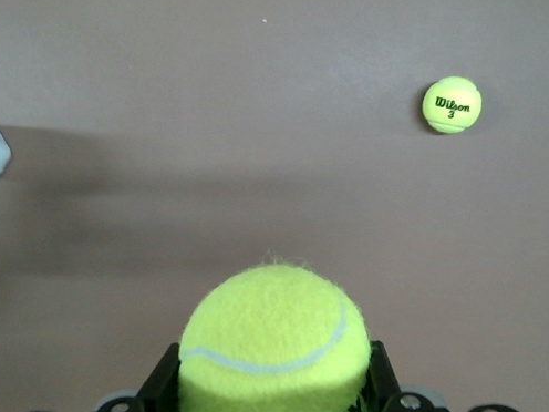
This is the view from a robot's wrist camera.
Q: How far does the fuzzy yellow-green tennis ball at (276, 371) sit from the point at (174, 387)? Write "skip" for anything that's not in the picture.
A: That's roughly 39 millimeters.
